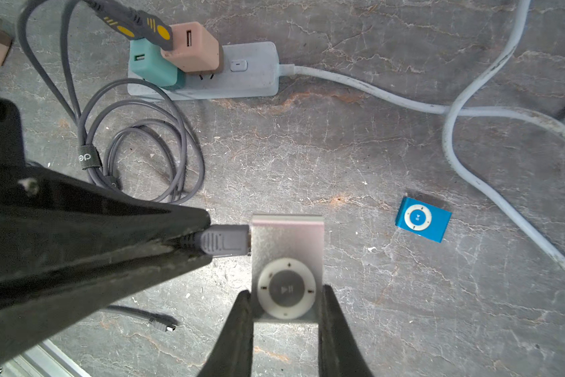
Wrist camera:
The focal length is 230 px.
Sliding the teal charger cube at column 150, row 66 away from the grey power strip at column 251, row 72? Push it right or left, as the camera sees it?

left

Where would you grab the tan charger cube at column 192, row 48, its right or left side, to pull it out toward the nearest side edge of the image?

left

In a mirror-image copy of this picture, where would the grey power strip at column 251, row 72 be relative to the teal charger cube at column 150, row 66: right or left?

left

